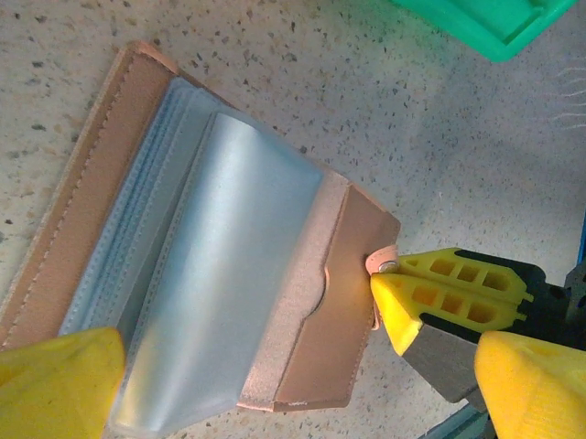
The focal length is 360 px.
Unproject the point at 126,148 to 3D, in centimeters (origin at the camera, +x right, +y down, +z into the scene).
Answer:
(-5.0, -2.1, 10.6)

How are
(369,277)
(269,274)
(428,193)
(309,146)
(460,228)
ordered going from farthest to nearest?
(460,228), (428,193), (369,277), (309,146), (269,274)

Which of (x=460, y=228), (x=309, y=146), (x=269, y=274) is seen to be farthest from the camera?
(x=460, y=228)

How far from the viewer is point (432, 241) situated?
9.16 inches

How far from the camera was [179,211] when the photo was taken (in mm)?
108

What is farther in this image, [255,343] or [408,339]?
[408,339]

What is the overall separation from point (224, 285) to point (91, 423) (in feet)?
0.16

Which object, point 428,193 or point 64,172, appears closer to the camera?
point 64,172

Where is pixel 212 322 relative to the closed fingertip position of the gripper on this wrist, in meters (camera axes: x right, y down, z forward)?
(-0.027, -0.001, 0.021)

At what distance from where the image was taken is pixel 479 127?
25.4 centimetres

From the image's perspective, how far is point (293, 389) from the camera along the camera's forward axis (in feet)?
0.51

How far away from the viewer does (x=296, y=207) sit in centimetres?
13.6

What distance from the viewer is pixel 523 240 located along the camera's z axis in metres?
0.35

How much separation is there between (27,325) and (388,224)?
0.512 feet

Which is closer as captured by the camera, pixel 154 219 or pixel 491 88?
pixel 154 219

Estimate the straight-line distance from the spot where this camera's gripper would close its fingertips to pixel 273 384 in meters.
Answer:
0.07

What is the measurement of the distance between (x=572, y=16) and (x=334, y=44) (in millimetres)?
347

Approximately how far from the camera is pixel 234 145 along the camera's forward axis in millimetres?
113

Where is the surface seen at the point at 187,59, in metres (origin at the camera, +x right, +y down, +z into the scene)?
(-0.034, -0.052, 0.115)

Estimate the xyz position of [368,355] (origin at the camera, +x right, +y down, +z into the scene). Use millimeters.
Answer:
(43, 78, 202)

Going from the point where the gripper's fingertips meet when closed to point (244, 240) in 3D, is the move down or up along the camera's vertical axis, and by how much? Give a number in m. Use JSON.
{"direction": "up", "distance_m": 0.027}

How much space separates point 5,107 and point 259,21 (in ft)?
0.28

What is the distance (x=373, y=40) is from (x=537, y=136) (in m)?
0.25

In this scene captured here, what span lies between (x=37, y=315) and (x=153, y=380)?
37 mm

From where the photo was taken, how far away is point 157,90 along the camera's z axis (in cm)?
10.9

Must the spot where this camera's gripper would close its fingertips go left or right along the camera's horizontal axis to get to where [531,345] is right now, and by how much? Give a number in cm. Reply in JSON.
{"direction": "right", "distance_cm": 5.2}

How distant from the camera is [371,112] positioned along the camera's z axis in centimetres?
17.7
